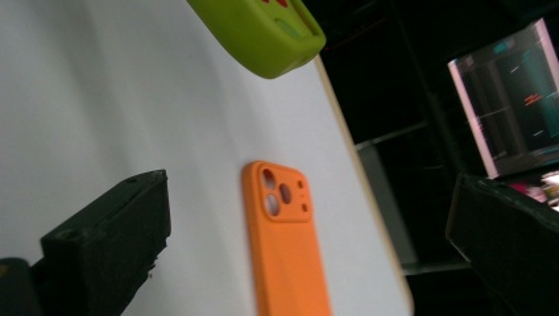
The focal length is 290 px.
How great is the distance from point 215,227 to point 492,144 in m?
1.495

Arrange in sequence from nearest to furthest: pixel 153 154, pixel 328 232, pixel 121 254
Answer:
1. pixel 121 254
2. pixel 153 154
3. pixel 328 232

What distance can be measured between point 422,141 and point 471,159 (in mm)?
348

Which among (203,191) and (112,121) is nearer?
(112,121)

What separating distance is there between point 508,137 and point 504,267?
1.516 metres

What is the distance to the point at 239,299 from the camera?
177mm

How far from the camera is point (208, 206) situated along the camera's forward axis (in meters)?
0.181

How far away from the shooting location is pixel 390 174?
5.878 ft

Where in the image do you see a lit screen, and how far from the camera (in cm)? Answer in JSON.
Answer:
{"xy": [514, 99], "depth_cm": 119.9}

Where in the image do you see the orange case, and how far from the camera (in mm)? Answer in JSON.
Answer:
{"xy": [286, 252], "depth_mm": 223}

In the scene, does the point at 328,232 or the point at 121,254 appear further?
the point at 328,232

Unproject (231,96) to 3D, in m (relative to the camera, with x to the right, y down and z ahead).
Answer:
(-0.039, -0.050, 0.237)

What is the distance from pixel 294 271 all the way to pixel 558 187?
150.6 centimetres

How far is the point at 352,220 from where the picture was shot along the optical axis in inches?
14.43

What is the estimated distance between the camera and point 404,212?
176.3cm

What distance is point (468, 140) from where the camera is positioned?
131.6cm

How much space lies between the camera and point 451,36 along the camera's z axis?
3.969 ft

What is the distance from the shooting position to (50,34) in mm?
135

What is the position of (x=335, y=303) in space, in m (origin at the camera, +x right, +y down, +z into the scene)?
(0.053, 0.137, 0.267)
